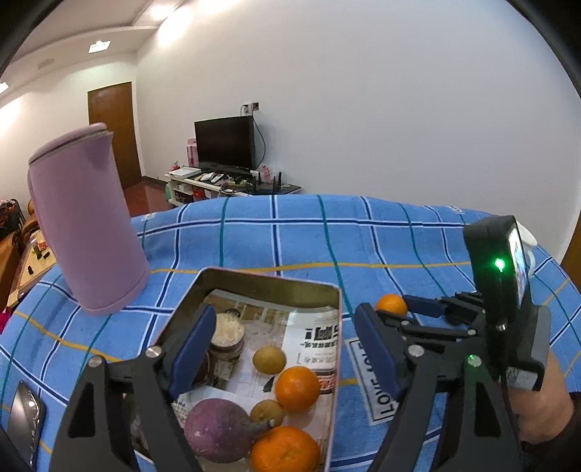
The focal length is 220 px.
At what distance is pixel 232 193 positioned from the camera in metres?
1.478

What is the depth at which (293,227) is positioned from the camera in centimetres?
32.7

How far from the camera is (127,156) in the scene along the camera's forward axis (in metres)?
2.994

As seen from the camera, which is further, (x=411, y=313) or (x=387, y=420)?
(x=411, y=313)

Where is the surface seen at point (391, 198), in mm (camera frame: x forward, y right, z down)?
(1236, 663, -313)

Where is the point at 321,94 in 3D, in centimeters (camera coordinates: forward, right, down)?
(117.2, 23.7, -99.7)

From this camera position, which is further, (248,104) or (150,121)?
(150,121)

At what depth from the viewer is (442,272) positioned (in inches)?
11.40

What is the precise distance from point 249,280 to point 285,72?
1613 mm

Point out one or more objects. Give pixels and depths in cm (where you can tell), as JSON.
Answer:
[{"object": "pink metal tin", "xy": [338, 349], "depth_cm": 15.4}, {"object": "purple round fruit", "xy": [222, 430], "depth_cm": 9.7}, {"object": "phone", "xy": [25, 418]}, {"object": "tall pink kettle", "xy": [85, 232]}]

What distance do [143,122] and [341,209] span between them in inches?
155.53

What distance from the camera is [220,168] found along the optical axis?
6.020 ft

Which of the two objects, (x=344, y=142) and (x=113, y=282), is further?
(x=344, y=142)

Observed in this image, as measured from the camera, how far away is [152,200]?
2.594m

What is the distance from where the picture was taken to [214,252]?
0.307 m

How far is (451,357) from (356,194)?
4.565ft

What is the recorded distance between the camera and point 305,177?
1.542 metres

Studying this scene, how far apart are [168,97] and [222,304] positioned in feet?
10.016
